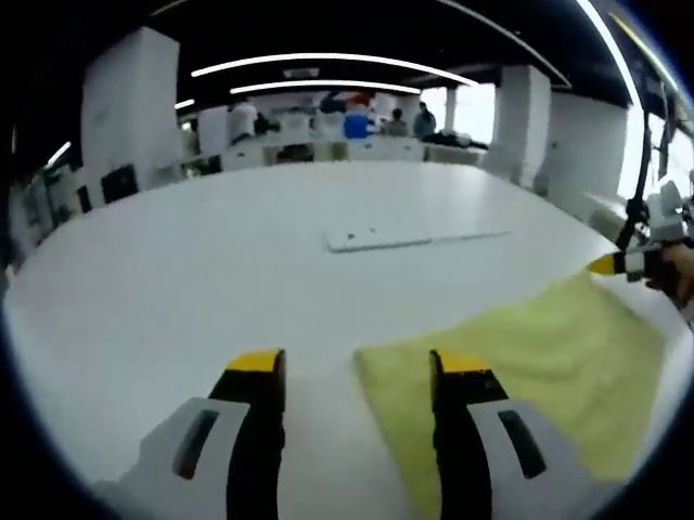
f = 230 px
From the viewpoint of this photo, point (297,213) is 35 cm away.
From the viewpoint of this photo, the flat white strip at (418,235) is 29 cm away.
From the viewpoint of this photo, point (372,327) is 16 cm away.
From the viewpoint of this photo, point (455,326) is 16 cm away.
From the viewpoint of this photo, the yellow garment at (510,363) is 12 cm away.
